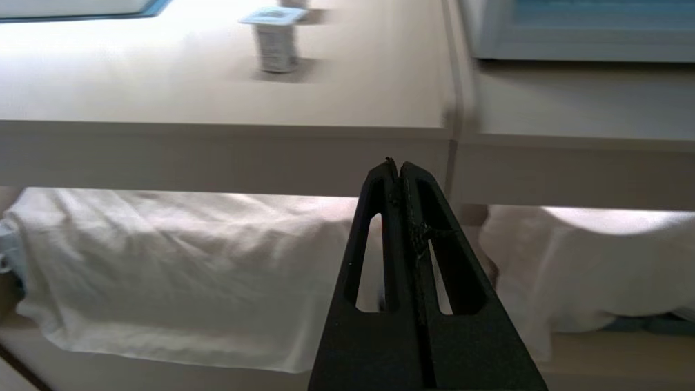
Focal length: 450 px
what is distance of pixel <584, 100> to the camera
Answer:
46.3 cm.
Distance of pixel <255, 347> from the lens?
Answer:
80.8 cm.
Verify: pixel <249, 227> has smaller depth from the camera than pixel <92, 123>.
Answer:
No.
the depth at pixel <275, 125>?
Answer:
45.4 cm.
